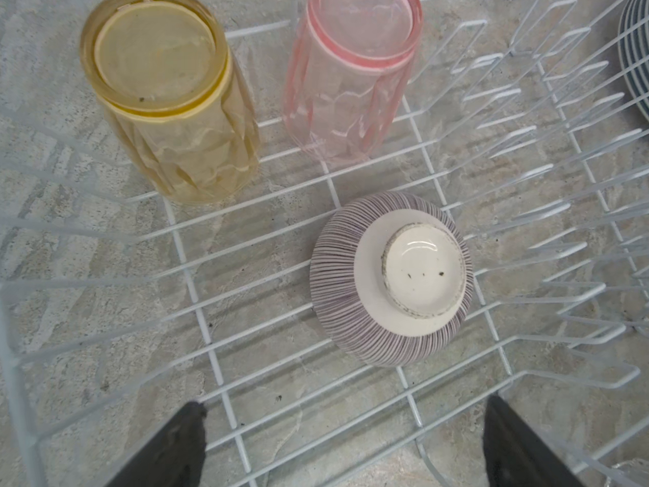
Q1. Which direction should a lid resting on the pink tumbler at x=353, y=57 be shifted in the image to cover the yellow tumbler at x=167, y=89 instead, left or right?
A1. left

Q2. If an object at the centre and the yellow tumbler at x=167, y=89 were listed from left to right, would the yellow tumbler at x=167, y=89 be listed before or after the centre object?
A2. before

